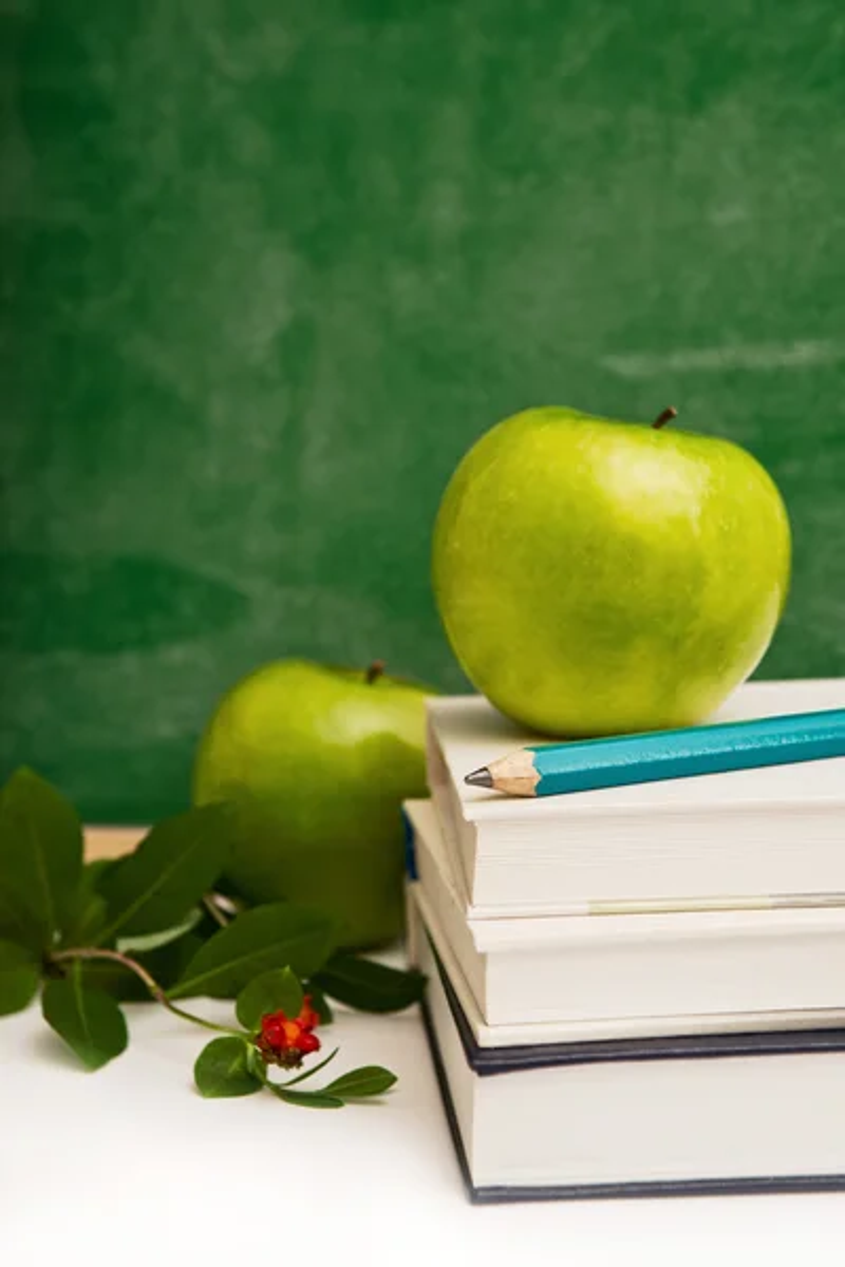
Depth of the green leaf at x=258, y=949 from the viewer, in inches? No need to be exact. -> It's roughly 21 in from the lens.
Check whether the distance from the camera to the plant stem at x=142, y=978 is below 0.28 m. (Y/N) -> N
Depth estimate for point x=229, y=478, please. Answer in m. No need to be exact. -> Roughly 0.65 m from the viewpoint.
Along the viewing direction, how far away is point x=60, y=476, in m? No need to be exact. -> 0.65 m, roughly.
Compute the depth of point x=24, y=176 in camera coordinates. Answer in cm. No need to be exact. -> I'd estimate 64 cm.
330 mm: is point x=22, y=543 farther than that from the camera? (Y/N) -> Y
